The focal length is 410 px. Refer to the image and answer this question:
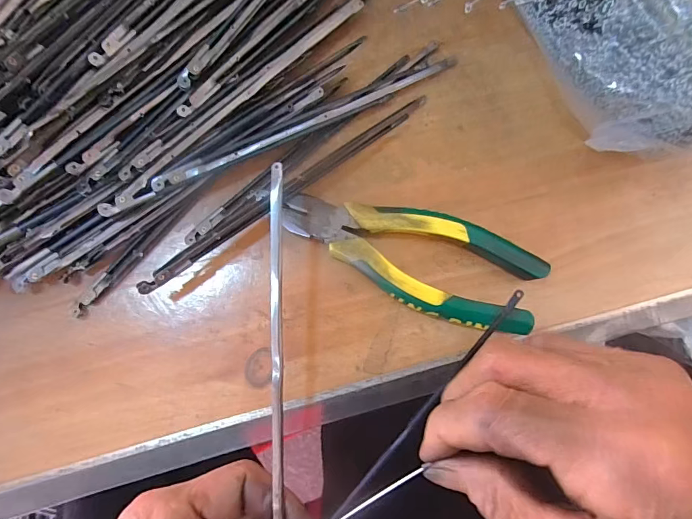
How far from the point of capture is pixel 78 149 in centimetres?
20.1

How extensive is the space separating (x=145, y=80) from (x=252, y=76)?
55mm

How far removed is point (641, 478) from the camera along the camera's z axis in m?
0.104

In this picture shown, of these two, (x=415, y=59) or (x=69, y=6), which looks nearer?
(x=69, y=6)

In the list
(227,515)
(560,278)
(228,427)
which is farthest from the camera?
(560,278)

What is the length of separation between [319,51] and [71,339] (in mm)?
214

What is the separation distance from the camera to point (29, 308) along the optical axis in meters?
0.215

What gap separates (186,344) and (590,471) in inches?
7.46

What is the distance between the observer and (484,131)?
0.249 meters

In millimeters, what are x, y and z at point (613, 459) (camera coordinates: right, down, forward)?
(71, 53, 108)

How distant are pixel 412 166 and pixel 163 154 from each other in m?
0.138

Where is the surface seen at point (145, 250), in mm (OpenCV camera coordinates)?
(-110, -5, 225)

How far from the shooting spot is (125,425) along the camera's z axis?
0.699 ft

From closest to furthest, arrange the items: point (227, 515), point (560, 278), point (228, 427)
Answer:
point (227, 515) < point (228, 427) < point (560, 278)

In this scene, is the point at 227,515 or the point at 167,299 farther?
the point at 167,299

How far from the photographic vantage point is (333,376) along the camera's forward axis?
22.1cm

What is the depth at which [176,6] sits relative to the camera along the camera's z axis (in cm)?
21.7

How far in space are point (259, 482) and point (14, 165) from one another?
0.182 m

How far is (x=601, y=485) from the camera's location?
109 millimetres

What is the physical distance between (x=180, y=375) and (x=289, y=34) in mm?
204

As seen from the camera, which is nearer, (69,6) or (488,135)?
(69,6)

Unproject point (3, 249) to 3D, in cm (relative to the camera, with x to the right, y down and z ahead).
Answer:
(-16.8, -0.5, 20.0)

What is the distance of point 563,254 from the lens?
23.8cm
